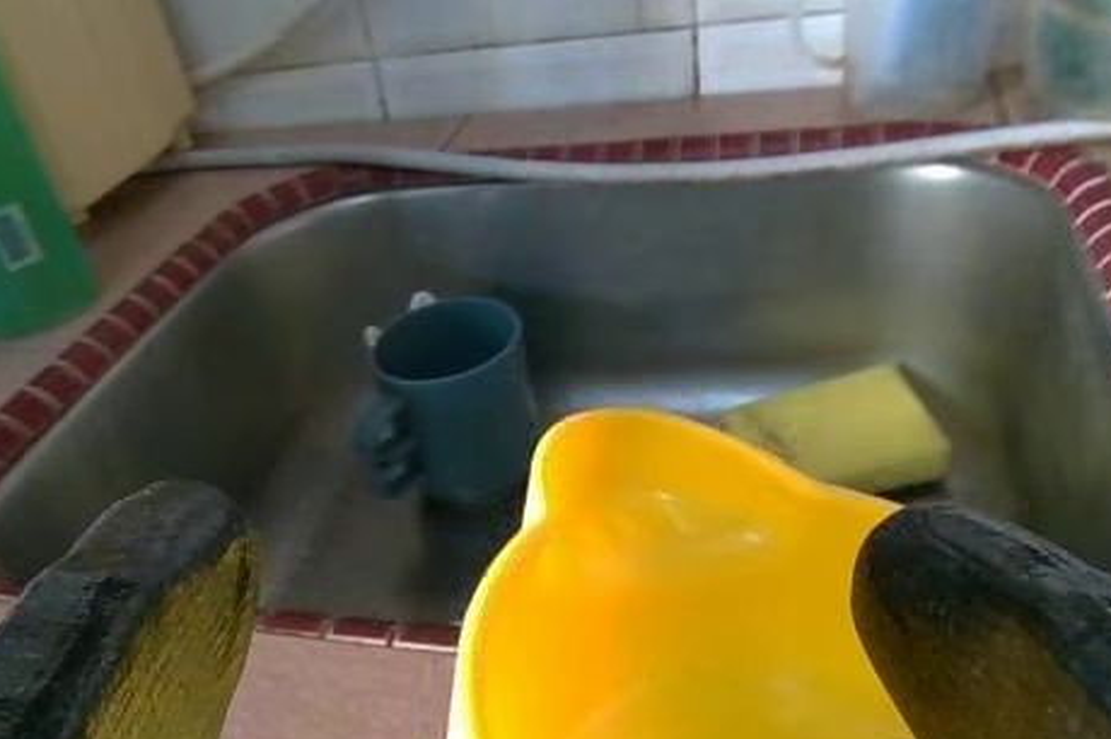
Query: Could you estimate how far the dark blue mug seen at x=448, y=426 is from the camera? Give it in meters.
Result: 0.497 m.
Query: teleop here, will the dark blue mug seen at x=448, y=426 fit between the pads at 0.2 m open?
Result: Yes.
